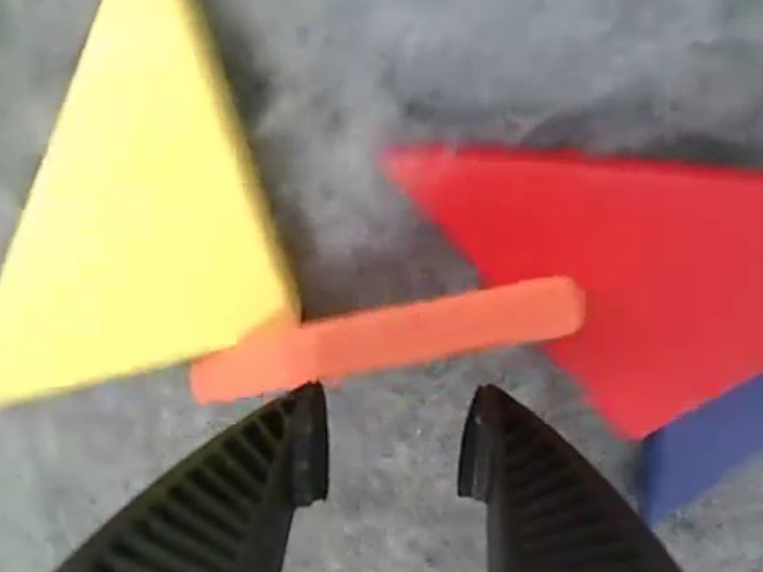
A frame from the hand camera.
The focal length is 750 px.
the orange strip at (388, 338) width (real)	1.1 cm
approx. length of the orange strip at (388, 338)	7.4 cm
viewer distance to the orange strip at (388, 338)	13.4 cm
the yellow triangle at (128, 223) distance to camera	12.8 cm
